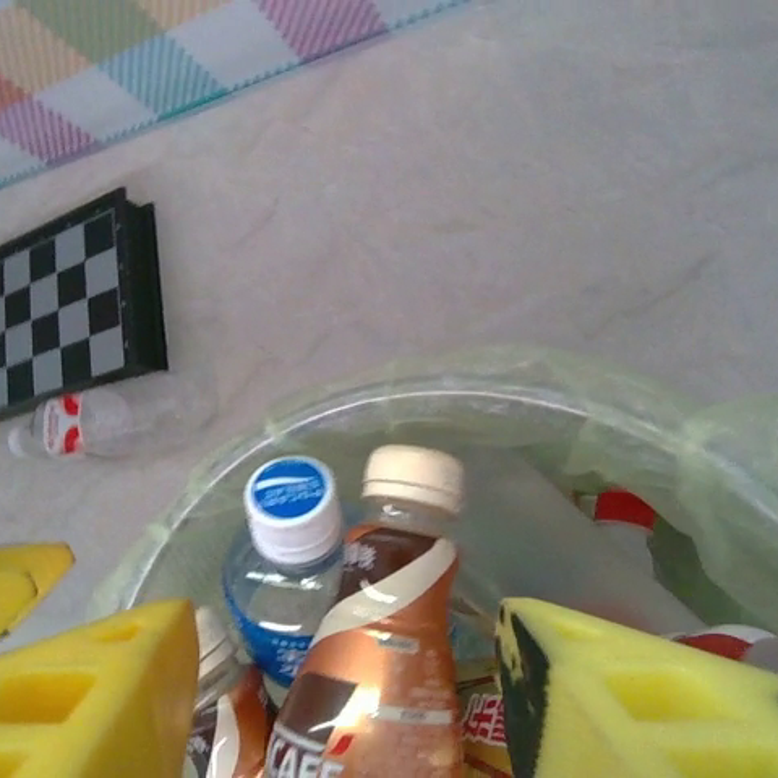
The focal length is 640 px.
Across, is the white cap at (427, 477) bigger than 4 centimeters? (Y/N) N
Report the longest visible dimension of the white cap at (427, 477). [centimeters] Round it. 3 centimeters
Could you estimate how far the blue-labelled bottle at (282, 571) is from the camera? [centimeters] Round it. 22 centimeters
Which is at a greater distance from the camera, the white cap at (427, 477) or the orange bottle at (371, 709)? The white cap
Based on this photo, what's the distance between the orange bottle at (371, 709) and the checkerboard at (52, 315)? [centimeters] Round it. 57 centimeters
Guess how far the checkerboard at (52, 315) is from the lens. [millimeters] 634 millimeters
